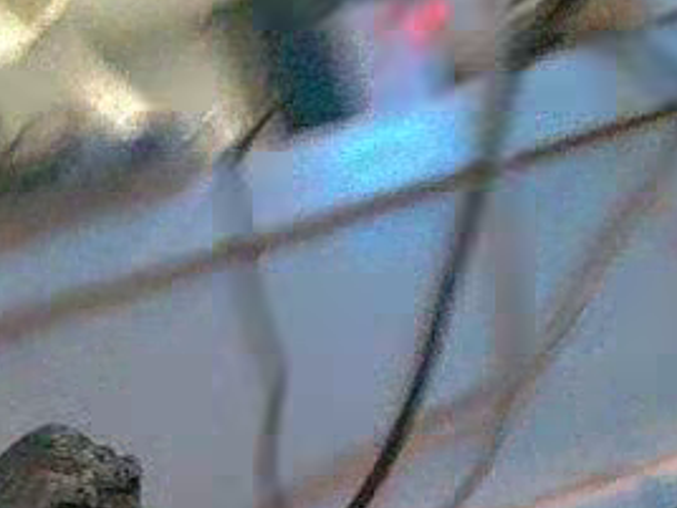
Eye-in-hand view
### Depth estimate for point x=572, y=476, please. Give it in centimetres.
48.1

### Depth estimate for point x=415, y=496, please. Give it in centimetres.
47.9

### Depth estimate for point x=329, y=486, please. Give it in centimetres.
46.9

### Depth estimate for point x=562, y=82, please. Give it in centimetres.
46.0

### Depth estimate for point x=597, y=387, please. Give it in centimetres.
47.8

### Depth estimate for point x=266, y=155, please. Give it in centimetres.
46.3

